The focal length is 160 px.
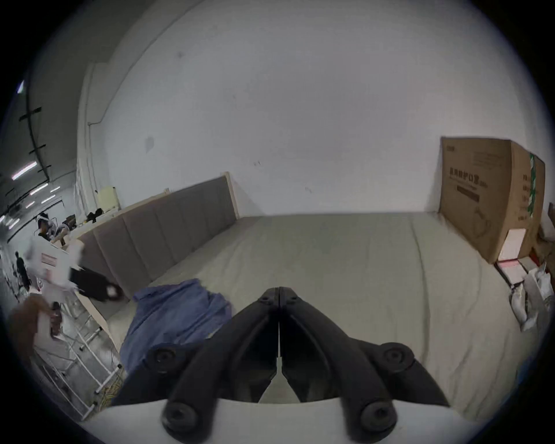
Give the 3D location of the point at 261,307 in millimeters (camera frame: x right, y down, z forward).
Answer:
(-9, 49, 86)

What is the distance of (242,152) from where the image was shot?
109.4 cm

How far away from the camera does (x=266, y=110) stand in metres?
0.918

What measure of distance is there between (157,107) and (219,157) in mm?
1105

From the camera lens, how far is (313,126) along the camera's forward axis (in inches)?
34.34

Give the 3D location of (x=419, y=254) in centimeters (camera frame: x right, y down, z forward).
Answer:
(54.8, 12.4, 46.8)

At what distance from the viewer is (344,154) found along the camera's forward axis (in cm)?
87.7

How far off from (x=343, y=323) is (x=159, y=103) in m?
2.221

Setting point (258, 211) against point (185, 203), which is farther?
point (258, 211)

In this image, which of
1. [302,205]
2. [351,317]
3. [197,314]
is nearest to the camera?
[351,317]

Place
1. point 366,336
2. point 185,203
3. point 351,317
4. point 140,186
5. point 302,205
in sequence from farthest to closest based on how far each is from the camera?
point 140,186 > point 302,205 > point 185,203 > point 351,317 > point 366,336

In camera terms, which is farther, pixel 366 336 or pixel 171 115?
pixel 171 115

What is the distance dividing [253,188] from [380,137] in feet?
3.035

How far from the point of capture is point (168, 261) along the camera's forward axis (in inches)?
27.99

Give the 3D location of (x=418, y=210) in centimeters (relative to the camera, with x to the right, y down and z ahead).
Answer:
(92.7, -7.7, 81.3)

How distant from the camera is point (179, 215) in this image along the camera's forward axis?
791 millimetres

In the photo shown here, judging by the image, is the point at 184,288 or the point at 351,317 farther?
the point at 184,288

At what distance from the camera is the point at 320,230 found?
838mm

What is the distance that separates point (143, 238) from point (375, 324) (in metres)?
0.921

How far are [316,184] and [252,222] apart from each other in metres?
0.509

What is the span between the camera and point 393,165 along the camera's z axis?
78.8 cm

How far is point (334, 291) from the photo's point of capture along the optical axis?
1.444 ft

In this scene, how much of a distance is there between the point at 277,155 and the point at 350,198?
0.544 m
